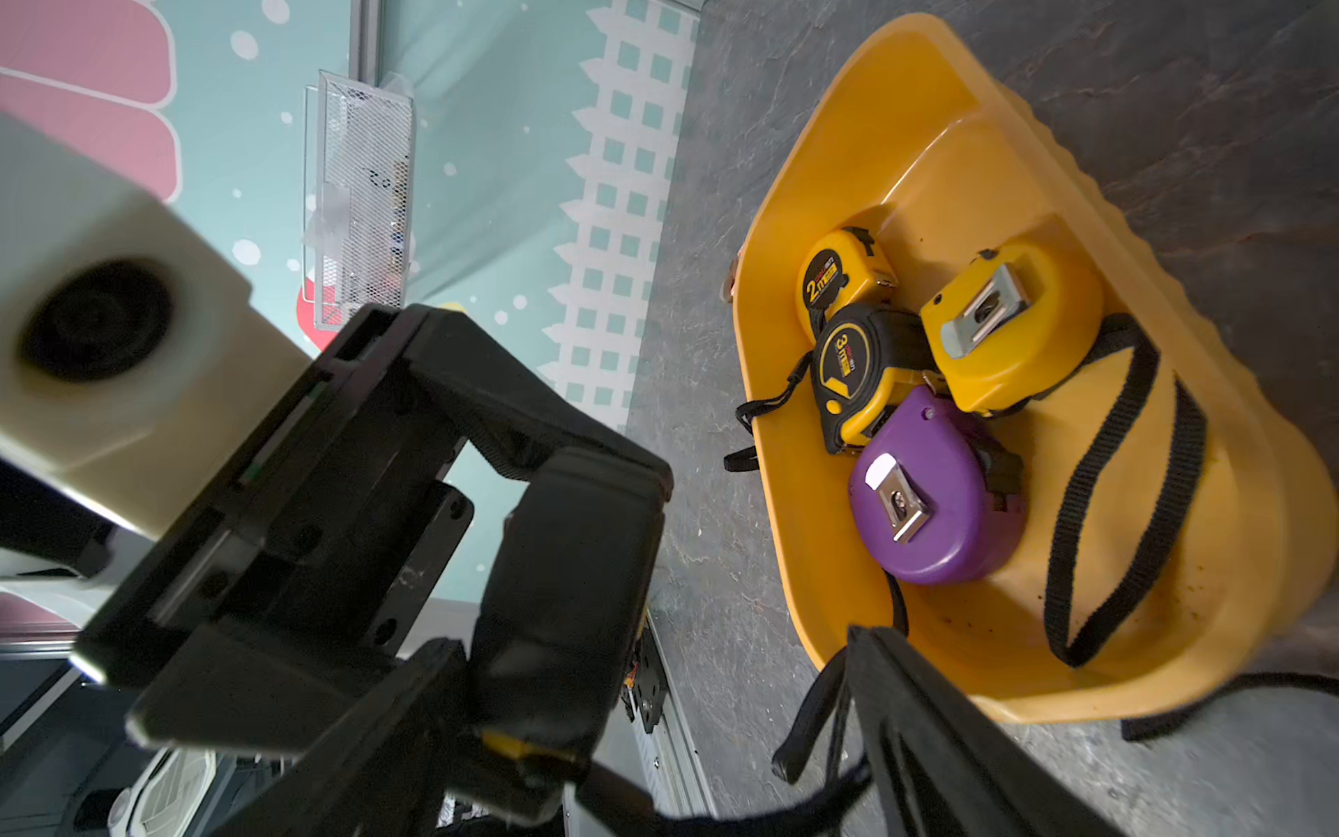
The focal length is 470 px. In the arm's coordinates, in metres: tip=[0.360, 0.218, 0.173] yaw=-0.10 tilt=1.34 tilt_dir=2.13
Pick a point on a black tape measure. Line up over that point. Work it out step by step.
Black tape measure: at (872, 353)
Where the gripper would land: (662, 672)
Error right in the picture ≈ -0.050 m, after correcting for the viewing angle (in raw pixels, the point is right of the landing spot)
Error up in the picture ≈ 0.123 m
Picture right, in the arm's axes = (cos(yaw), sin(yaw)) = (cos(-0.10), sin(-0.10)) = (0.995, -0.100)
Picture up, in the arm's axes = (-sin(yaw), cos(yaw)) = (0.100, 0.995)
Move = error right * picture right + error up * picture up = -0.050 * (0.995, -0.100) + 0.123 * (0.100, 0.995) = (-0.037, 0.127) m
Goal = tip + move = (0.360, 0.218) + (-0.037, 0.127) = (0.323, 0.345) m
Length of the move = sqrt((-0.037)^2 + 0.127^2) = 0.132 m
Lined up already (within 0.02 m)? 0.132 >= 0.02, so no
